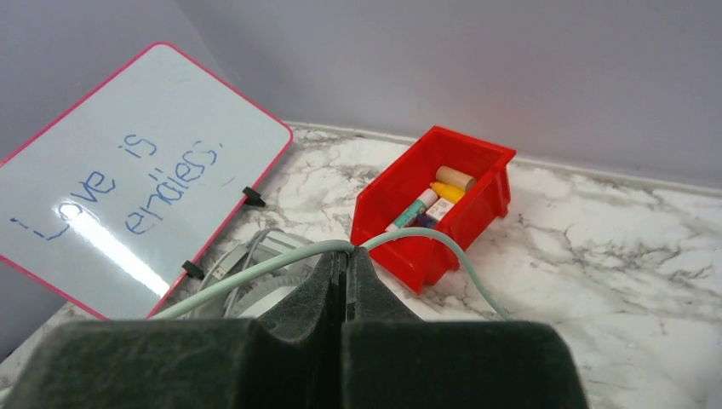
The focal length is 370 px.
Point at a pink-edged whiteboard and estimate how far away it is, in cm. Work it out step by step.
Location: (123, 182)
Endpoints: (41, 281), (209, 73)
Apparent span = sqrt((209 - 41)^2 + (281 - 73)^2) = 267 px
Actual span: about 41.7 cm
Distance from the camera = focal length * actual span / apparent span = 370 * 41.7 / 267 = 57.8 cm
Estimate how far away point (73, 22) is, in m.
0.639
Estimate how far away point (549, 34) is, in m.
0.359
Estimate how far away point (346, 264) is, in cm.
12.1
